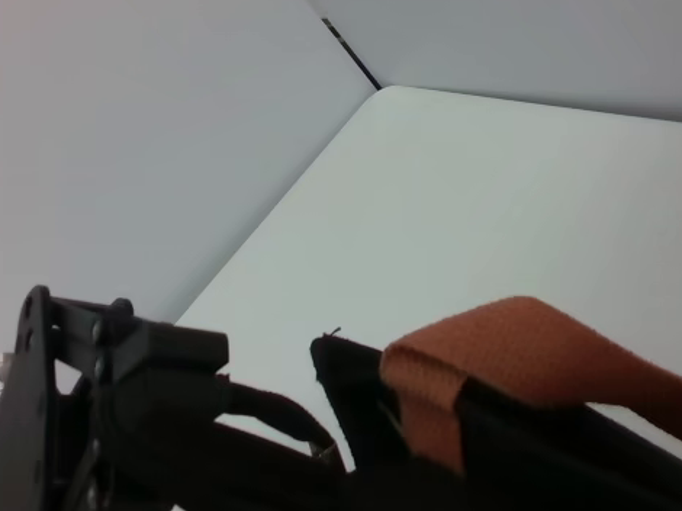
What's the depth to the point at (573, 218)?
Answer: 533 mm.
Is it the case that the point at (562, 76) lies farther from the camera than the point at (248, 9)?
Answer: No.
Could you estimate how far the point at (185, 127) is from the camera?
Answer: 725 mm.
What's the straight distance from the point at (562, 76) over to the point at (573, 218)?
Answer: 110 mm.
